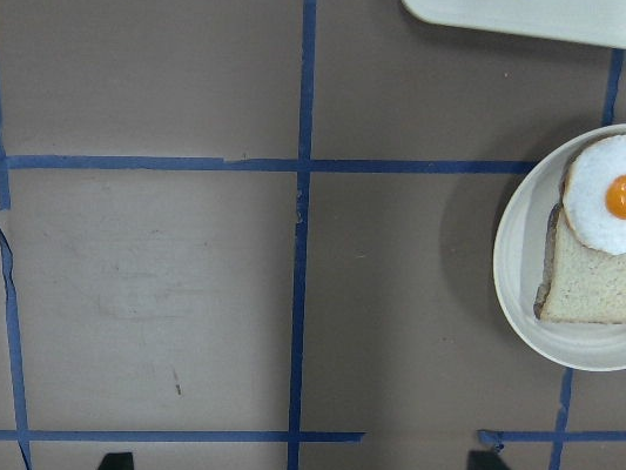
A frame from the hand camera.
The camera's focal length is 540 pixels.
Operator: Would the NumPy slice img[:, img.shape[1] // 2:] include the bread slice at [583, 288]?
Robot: yes
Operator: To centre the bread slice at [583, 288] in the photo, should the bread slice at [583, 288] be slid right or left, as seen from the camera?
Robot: left
